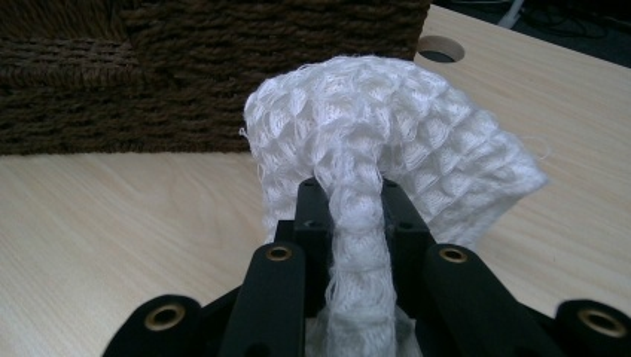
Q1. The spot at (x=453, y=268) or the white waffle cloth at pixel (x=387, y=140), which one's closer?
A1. The spot at (x=453, y=268).

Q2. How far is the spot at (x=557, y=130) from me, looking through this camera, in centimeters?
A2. 26.2 centimeters.

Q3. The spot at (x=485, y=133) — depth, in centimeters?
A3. 10.9 centimeters.

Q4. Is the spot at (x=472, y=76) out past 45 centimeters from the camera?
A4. No.

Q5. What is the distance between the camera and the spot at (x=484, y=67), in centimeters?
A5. 31.2 centimeters.

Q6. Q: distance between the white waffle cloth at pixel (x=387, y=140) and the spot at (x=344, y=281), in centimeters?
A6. 4.4 centimeters.

